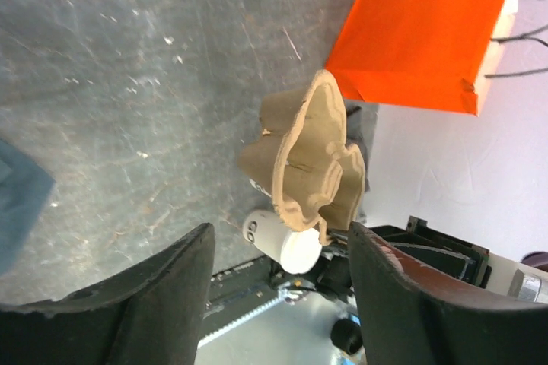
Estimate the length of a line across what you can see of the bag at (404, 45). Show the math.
Actual size ≈ 29.4 cm
Endpoints: (338, 38), (500, 57)
Size in the image = √((500 - 338)² + (57 - 38)²) = 163 px
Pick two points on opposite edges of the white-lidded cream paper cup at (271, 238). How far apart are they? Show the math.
Actual size ≈ 13.8 cm
Endpoints: (243, 227), (318, 257)
Size in the image = √((318 - 243)² + (257 - 227)²) = 81 px
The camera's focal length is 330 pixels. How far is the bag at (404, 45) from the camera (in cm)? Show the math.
Distance = focal length × actual size / size in the image = 330 × 29.4 / 163 = 59.5 cm
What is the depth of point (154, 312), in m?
0.08
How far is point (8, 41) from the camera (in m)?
0.29
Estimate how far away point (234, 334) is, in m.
0.64
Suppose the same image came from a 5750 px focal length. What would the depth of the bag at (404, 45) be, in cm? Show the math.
Distance = focal length × actual size / size in the image = 5750 × 29.4 / 163 = 1037.1 cm
